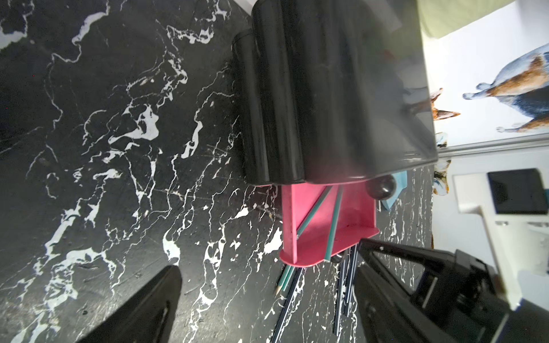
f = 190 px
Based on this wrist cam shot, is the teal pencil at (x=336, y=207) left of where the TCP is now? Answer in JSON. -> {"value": false}
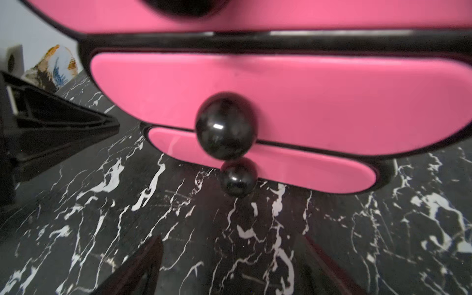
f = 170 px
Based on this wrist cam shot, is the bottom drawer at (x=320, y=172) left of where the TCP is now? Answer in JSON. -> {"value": false}
